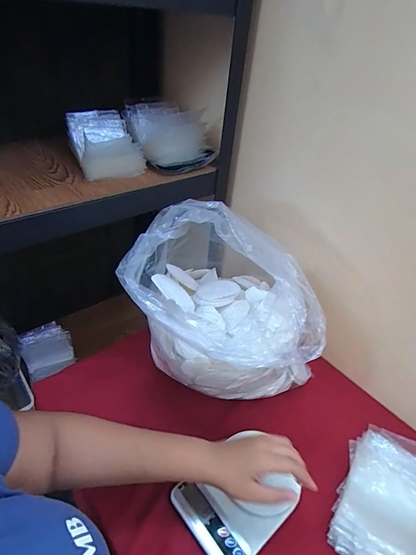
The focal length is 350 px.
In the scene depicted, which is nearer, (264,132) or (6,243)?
(6,243)

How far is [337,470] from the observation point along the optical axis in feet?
1.81

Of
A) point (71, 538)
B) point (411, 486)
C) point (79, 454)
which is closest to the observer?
point (71, 538)

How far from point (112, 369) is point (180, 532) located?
28.3 cm

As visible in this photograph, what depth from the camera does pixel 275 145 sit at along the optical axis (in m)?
0.69

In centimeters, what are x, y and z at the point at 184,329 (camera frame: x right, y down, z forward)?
(-3.1, 6.8, 45.2)

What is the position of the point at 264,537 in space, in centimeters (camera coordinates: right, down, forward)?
(7.5, 34.3, 45.7)

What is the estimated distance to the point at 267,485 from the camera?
418 millimetres

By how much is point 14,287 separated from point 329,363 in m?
0.80

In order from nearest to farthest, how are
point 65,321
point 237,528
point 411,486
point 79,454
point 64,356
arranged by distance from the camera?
point 79,454 < point 237,528 < point 411,486 < point 64,356 < point 65,321

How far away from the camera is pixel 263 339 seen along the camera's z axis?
462mm

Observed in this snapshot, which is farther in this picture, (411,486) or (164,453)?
(411,486)

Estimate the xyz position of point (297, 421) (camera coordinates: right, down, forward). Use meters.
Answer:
(0.157, 0.253, 0.608)

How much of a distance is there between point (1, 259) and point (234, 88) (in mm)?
502

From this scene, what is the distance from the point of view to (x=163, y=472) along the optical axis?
1.362 ft

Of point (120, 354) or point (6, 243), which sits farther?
point (120, 354)

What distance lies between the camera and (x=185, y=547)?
1.486 ft

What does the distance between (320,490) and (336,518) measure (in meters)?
0.05

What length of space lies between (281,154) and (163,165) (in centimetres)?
23.4

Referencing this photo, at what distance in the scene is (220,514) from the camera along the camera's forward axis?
46.9 cm

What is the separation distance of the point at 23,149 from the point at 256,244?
0.48 m

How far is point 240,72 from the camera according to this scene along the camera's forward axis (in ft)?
2.08

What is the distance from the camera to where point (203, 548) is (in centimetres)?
45.0
